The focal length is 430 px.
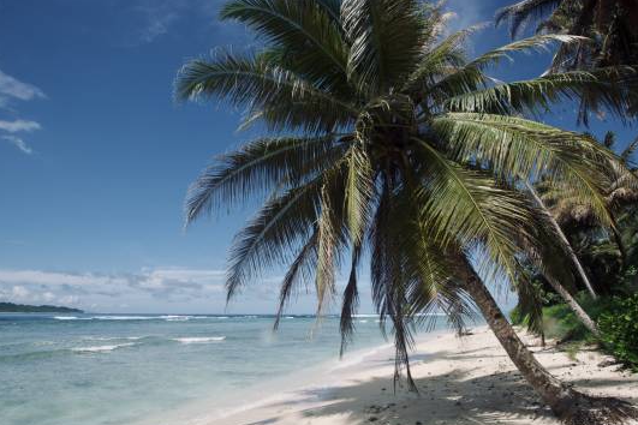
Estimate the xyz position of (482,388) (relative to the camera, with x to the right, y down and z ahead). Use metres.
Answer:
(3.17, 3.42, 8.32)

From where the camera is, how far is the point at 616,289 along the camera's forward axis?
15.7 meters

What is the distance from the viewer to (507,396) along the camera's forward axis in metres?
7.09

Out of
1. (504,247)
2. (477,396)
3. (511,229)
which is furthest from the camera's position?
(477,396)

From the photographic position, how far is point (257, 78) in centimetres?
605

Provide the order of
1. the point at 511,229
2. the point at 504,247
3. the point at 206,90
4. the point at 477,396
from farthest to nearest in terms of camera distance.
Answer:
the point at 477,396
the point at 206,90
the point at 511,229
the point at 504,247

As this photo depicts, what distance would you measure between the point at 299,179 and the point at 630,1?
327 inches

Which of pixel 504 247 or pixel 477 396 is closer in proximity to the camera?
pixel 504 247

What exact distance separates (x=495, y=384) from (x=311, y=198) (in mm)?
5351

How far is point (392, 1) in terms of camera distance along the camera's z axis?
5396 mm

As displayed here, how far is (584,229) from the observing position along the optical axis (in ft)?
58.9

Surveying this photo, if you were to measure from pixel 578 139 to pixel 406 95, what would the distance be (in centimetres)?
218

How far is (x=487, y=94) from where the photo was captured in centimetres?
571

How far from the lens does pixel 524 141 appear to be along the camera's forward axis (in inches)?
192

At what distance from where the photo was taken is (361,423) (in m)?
6.86

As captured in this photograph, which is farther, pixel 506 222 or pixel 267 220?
pixel 267 220

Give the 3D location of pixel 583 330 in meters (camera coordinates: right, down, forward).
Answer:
(7.39, 3.31, 12.00)

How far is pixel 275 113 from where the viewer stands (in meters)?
6.46

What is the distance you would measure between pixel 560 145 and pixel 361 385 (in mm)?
8053

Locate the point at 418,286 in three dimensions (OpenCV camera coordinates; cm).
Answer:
(123, 91, 533)

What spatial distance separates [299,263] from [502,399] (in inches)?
157

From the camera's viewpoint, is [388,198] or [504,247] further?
[388,198]

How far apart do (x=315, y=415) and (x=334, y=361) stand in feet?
32.9
